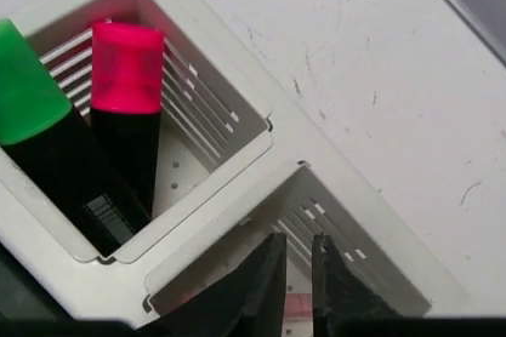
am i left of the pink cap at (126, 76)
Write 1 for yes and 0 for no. 0
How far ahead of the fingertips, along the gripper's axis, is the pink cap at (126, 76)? Estimated 6.2 centimetres.
